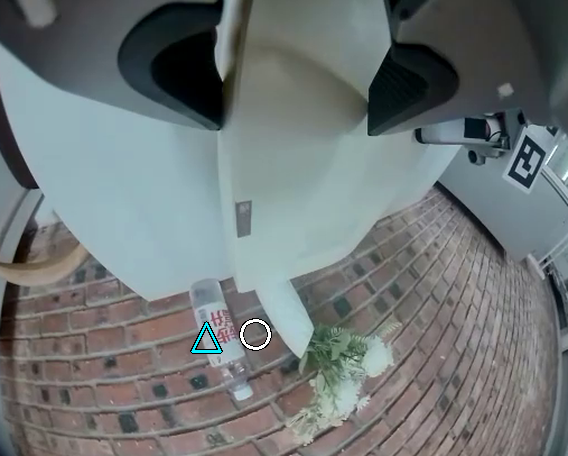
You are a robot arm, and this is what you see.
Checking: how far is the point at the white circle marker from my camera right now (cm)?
32.6
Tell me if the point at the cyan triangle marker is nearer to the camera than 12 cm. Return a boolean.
False
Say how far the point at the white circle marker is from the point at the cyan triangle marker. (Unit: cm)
10.4
